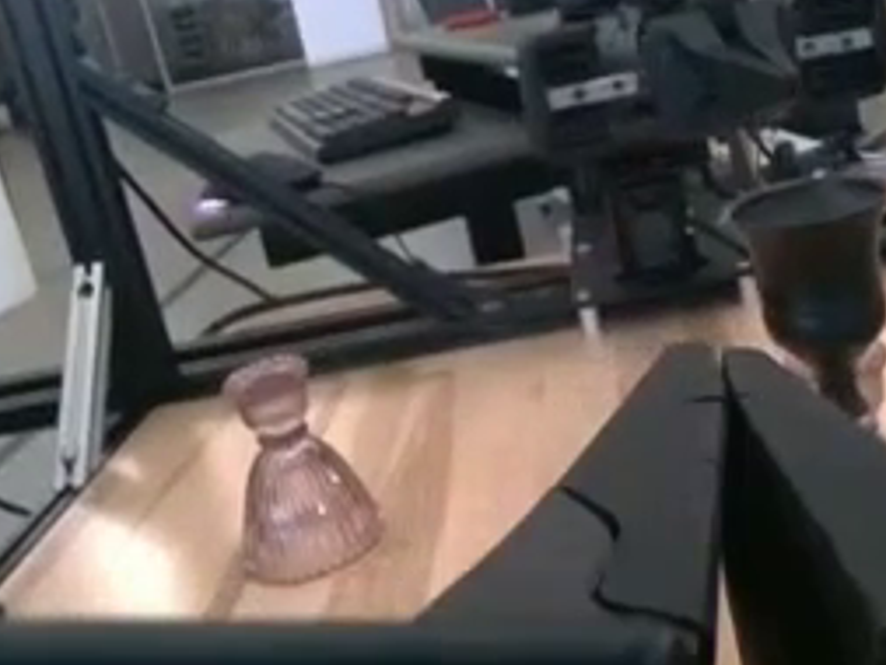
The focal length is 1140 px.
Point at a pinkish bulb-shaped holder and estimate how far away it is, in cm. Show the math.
Position in the image: (309, 509)
Endpoints: (289, 359), (315, 574)
Size in the image = √((315 − 289)² + (574 − 359)²) = 217 px
Real size ≈ 9.8 cm
Depth = focal length × real size / size in the image = 1140 × 9.8 / 217 = 51.5 cm
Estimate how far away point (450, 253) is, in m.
1.075
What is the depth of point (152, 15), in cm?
431.6
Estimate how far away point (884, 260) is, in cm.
77.3
